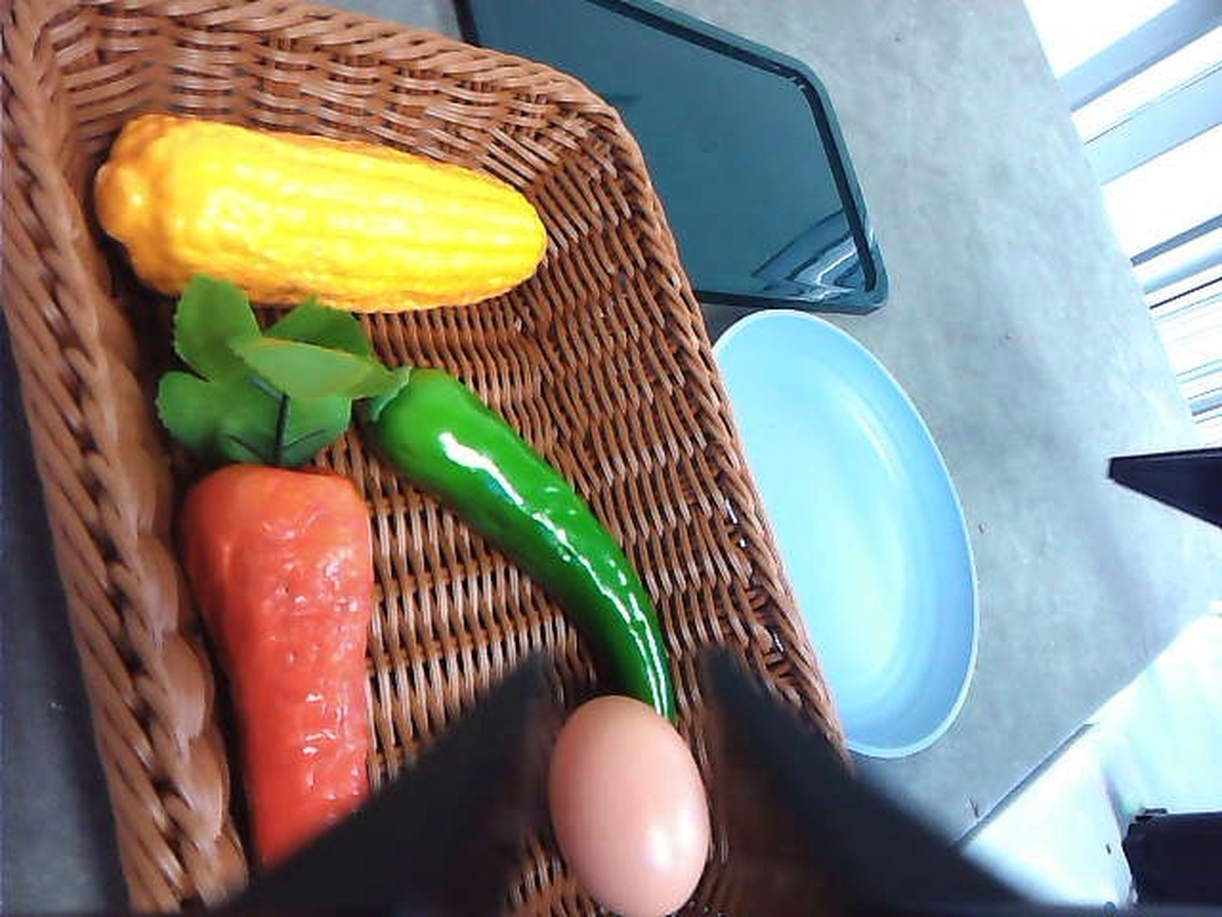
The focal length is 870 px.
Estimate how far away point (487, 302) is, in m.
0.310
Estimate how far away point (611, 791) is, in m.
0.236
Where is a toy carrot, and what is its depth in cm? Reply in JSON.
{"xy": [287, 639], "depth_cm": 19.6}
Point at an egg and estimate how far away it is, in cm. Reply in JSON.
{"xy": [629, 803], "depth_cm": 23.5}
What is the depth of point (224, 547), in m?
0.194
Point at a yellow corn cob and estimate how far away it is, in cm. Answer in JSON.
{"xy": [314, 213], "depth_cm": 21.8}
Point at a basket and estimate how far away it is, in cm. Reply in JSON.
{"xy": [669, 384], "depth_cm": 29.4}
